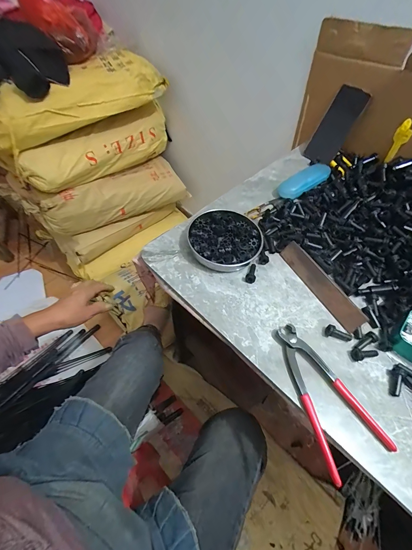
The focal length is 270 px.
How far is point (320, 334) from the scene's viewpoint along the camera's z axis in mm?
430

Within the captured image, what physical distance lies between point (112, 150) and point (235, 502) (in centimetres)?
114.2

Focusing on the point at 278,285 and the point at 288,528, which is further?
the point at 288,528

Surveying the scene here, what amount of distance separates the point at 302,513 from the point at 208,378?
1.776 ft

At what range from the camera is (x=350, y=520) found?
87.6 centimetres

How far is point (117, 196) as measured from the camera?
3.743 ft

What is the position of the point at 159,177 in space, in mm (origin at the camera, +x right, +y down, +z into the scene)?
(-220, -455, 1254)

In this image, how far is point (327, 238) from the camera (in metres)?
0.52

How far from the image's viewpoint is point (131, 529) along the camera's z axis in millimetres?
375

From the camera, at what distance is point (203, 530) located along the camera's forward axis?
0.41 m

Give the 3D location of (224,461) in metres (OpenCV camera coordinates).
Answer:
(0.033, 0.326, 0.468)

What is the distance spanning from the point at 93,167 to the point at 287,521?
1.45 metres

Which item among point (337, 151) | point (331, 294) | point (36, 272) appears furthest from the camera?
point (36, 272)

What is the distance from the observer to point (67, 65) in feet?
3.23

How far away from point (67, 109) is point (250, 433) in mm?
1090

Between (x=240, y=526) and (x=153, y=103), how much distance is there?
134.7 cm

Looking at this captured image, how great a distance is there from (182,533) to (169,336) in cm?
71.8

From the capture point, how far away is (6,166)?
1.11 metres

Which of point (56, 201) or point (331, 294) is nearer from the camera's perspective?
point (331, 294)

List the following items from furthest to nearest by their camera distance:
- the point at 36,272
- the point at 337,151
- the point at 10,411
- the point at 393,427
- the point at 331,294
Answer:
the point at 36,272
the point at 10,411
the point at 337,151
the point at 331,294
the point at 393,427

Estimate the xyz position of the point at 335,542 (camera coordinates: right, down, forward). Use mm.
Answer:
(422, 874, 874)

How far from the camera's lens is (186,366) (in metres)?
1.13

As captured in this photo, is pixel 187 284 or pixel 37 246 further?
pixel 37 246
